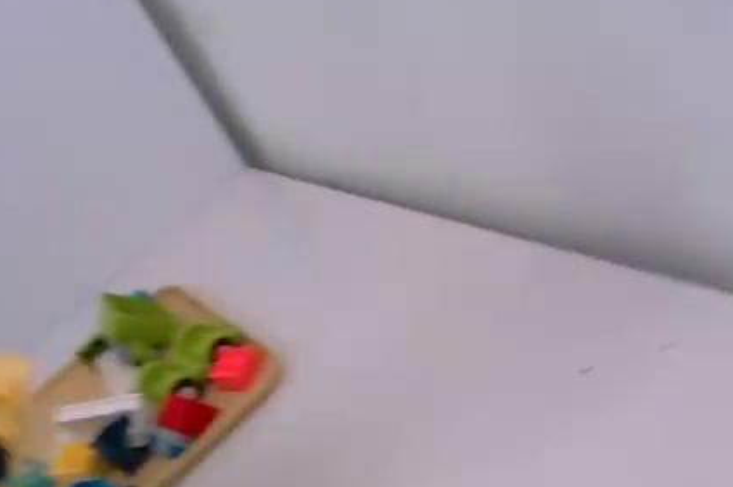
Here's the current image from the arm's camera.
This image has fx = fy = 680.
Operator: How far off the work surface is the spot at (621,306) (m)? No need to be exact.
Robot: 0.00
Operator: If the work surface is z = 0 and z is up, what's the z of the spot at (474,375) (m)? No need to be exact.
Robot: 0.00
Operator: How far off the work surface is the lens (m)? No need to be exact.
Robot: 0.32
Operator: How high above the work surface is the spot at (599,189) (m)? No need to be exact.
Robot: 0.04
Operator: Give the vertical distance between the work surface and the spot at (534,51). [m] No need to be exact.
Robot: 0.15
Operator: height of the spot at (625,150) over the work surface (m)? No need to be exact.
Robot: 0.08
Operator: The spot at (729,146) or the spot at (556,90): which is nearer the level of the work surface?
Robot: spot at (729,146)
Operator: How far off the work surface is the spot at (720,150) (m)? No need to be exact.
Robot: 0.09
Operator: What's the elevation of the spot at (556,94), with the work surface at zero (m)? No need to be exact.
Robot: 0.12
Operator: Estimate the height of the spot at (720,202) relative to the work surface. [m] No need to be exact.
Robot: 0.05
